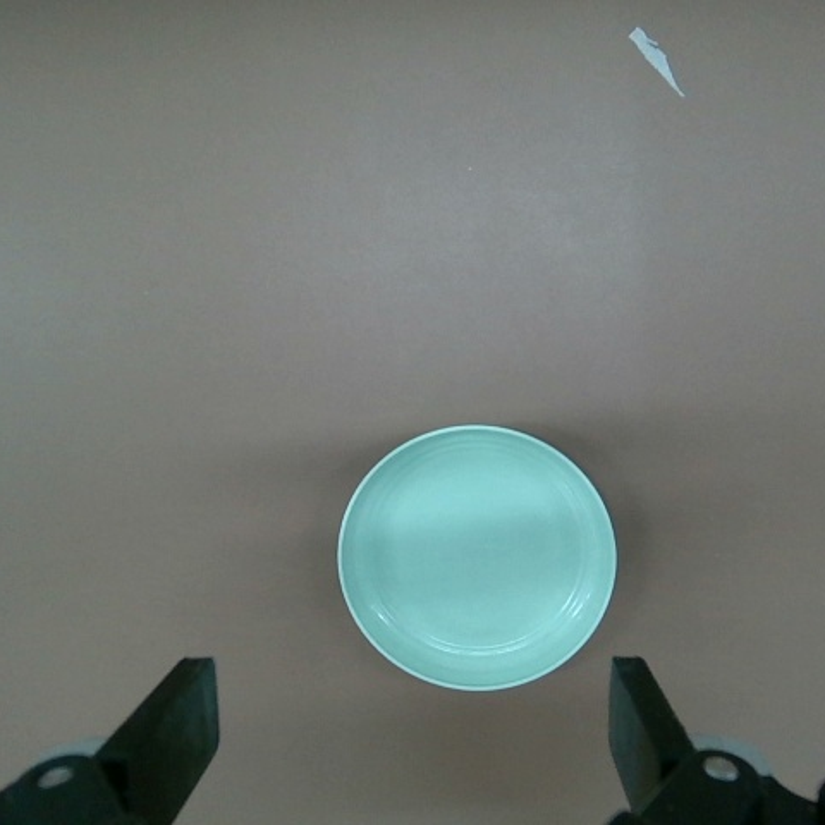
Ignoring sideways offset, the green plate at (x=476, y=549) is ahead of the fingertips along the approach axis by 32.4 centimetres.
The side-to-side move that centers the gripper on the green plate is 2.4 centimetres to the right.
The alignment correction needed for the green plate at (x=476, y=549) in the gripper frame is 2.4 centimetres to the right and 6.2 centimetres down.
